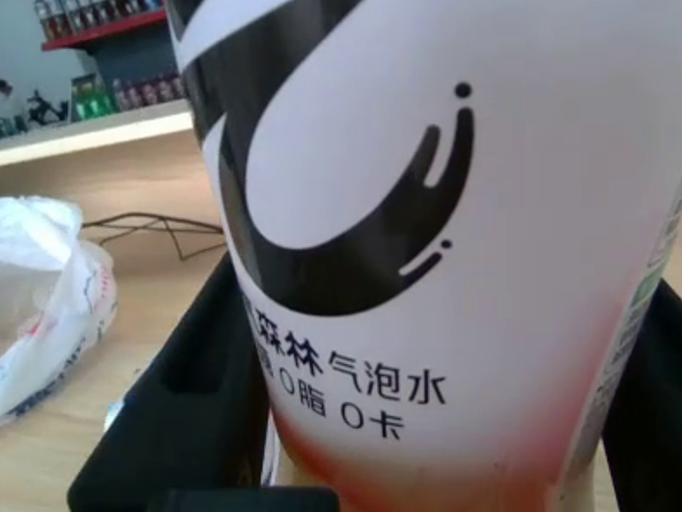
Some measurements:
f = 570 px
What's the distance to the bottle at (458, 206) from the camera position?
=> It's roughly 5.6 cm from the lens.
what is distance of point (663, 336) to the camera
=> That's 8.5 cm.
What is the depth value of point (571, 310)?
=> It's roughly 6.3 cm from the lens.
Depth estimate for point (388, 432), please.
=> It's 7.5 cm away.
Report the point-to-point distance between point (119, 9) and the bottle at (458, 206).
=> approx 261.2 cm
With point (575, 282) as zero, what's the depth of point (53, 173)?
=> Close to 82.9 cm.
